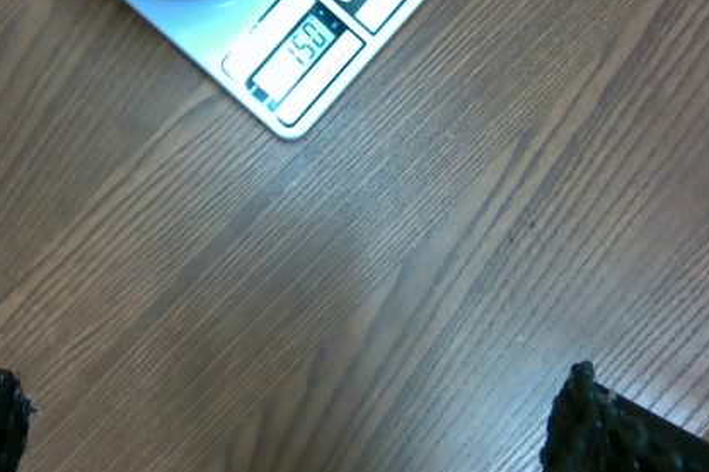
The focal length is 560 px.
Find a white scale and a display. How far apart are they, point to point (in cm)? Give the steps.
White scale: at (283, 16), depth ≈ 32.1 cm
Display: at (305, 43), depth ≈ 32.2 cm
Difference in the image plane ≈ 2.0 cm
Depth difference = 32.2 - 32.1 = 0.1 cm
Straight-line distance = √(difference in the image plane² + depth difference²) = √(2.0² + 0.1²) = 2.0 cm
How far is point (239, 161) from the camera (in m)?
0.339
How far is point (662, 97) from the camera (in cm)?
33.0
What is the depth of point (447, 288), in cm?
33.0
